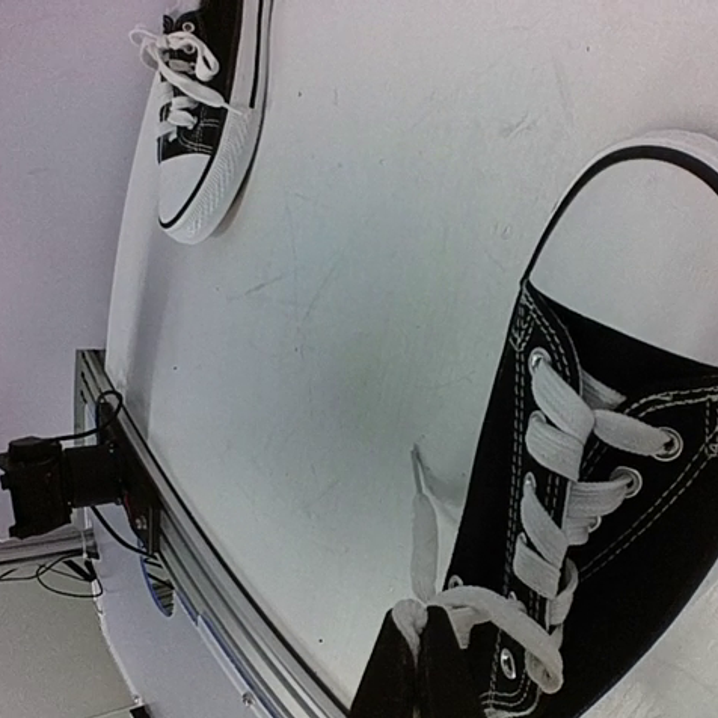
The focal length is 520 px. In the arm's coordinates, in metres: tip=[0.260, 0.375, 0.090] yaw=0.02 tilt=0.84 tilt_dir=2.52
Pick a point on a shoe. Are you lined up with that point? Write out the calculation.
Shoe: at (643, 418)
Going straight down, the gripper lands at: (530, 565)
Error right in the picture ≈ 0.023 m
Error up in the picture ≈ 0.037 m
Picture right, in the arm's axes = (cos(yaw), sin(yaw)) = (cos(0.02), sin(0.02)) = (1.000, 0.020)
Picture up, in the arm's axes = (-sin(yaw), cos(yaw)) = (-0.020, 1.000)
Move = error right × picture right + error up × picture up = 0.023 × (1.000, 0.020) + 0.037 × (-0.020, 1.000) = (0.022, 0.037) m
Target = tip + move = (0.260, 0.375) + (0.022, 0.037) = (0.282, 0.412) m
Distance to move = √(0.022² + 0.037²) = 0.043 m
Lined up (within 0.02 m)? 0.043 ≥ 0.02, so no
